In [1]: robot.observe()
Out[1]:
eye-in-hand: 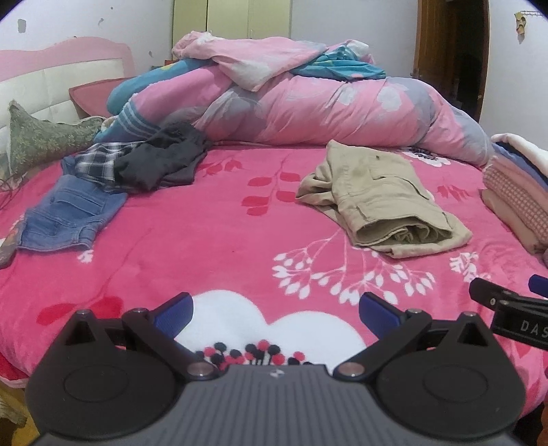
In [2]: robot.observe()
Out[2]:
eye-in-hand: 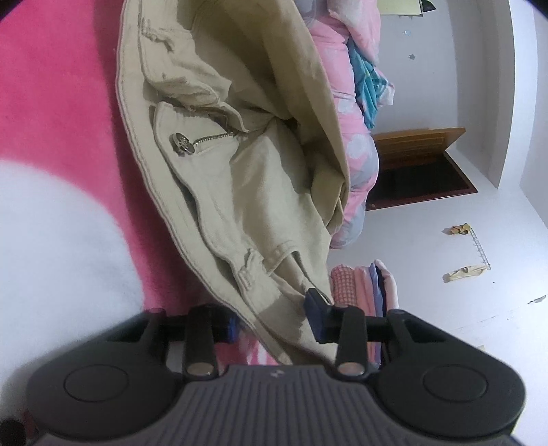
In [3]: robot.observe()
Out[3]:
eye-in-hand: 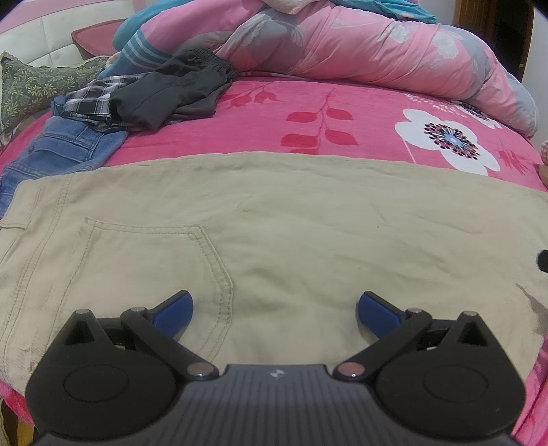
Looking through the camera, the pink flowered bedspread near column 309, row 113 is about thirty-nine centimetres away.
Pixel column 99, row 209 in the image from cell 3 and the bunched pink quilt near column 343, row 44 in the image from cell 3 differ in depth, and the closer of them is pixel column 99, row 209 in the image from cell 3.
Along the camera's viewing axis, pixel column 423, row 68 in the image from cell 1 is one hundred fifty-two centimetres out.
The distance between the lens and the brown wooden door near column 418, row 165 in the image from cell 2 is two hundred fifty-one centimetres.
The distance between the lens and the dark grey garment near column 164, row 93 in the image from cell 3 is thirty-four centimetres.
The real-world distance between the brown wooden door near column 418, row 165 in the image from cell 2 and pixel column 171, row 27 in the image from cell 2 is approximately three hundred two centimetres.
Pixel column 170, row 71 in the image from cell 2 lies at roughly twelve centimetres from the camera.
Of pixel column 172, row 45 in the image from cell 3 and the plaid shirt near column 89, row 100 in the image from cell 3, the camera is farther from pixel column 172, row 45 in the image from cell 3.
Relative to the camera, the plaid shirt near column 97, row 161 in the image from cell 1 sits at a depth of forty-four centimetres.
